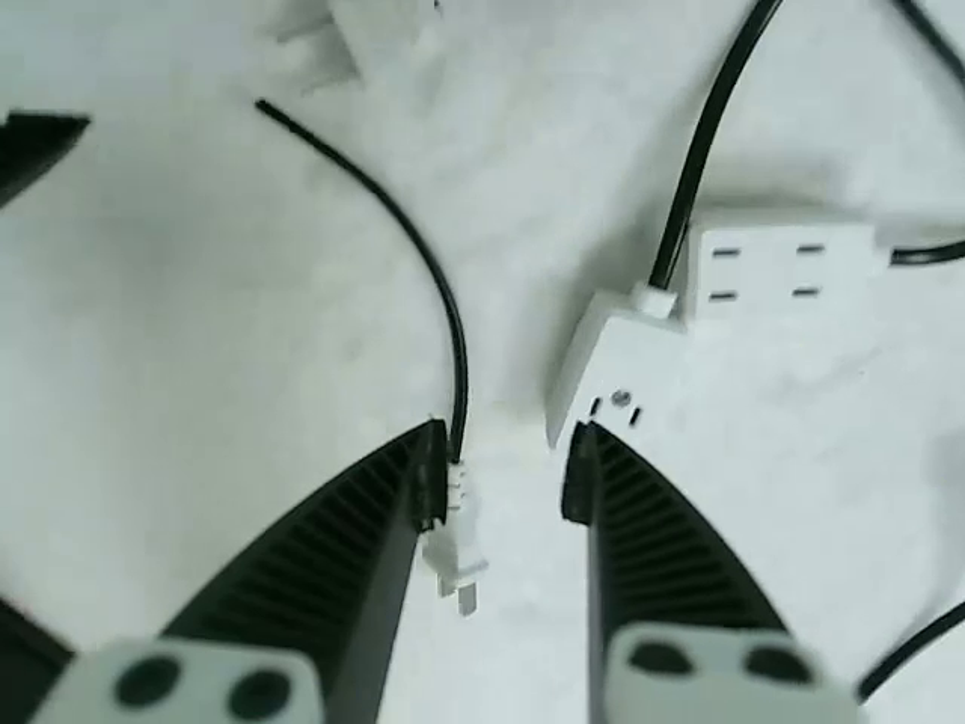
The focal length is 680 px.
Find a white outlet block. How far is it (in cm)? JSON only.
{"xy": [756, 263], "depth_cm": 17.9}
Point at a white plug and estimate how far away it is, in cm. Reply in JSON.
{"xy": [450, 551], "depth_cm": 24.0}
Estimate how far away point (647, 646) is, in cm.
7.7
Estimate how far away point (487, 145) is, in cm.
18.6
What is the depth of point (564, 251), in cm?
19.7
